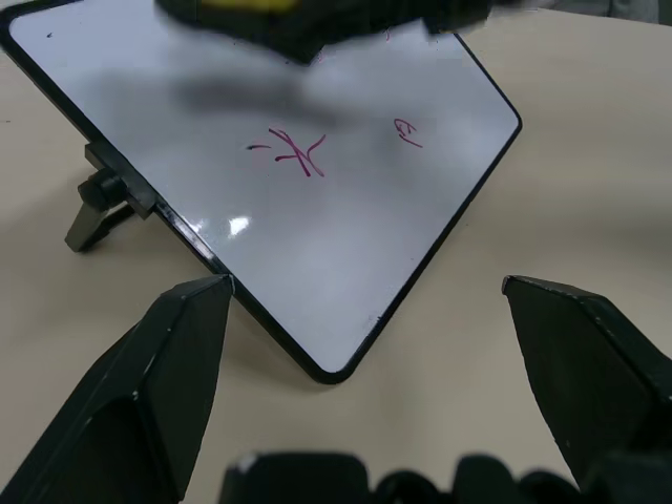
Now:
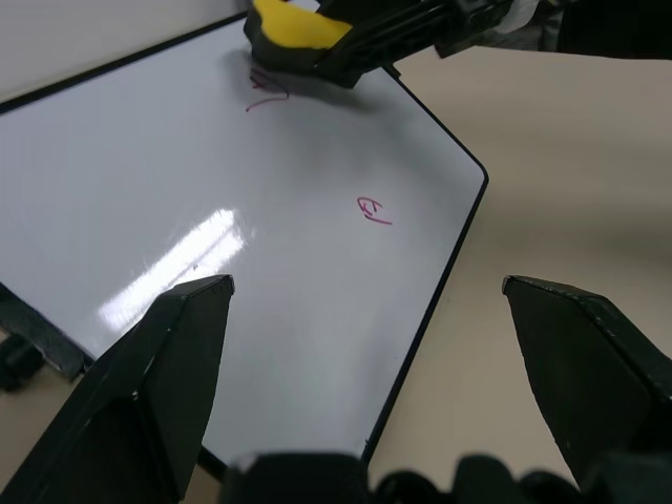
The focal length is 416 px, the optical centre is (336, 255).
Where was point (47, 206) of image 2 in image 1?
[133, 74]
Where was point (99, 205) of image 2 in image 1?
[174, 82]
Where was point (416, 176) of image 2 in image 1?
[452, 111]
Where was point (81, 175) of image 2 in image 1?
[160, 55]
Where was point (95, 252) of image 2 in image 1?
[168, 119]
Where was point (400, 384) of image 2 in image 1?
[413, 281]
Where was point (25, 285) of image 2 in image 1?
[114, 133]
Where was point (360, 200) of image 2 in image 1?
[396, 121]
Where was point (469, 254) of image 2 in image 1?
[492, 190]
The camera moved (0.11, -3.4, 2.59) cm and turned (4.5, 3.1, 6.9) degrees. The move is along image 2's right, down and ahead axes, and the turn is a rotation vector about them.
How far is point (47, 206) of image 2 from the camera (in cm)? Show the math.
Match in image 1: (133, 74)
Lens distortion: small
Corrected for the turn = (133, 74) rotated by (-4.5, -3.1, -6.9) degrees = (92, 134)
Disparity in y = 134 - 206 = -72 px
Pixels from centre = 134 - 255 = -121 px
Depth = (focal length * move down - pixels from centre * move ahead) / disparity = (416 * (-3.4) - (-121) * 2.59) / (-72) = (-1414.4 - (-313.39)) / (-72) = -1101.01 / (-72) = 15.3 cm
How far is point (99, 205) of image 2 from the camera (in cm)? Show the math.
Match in image 1: (174, 82)
Lens distortion: small
Corrected for the turn = (174, 82) rotated by (-4.5, -3.1, -6.9) degrees = (135, 137)
Disparity in y = 137 - 205 = -68 px
Pixels from centre = 137 - 255 = -118 px
Depth = (focal length * move down - pixels from centre * move ahead) / disparity = (416 * (-3.4) - (-118) * 2.59) / (-68) = (-1414.4 - (-305.62)) / (-68) = -1108.78 / (-68) = 16.3 cm
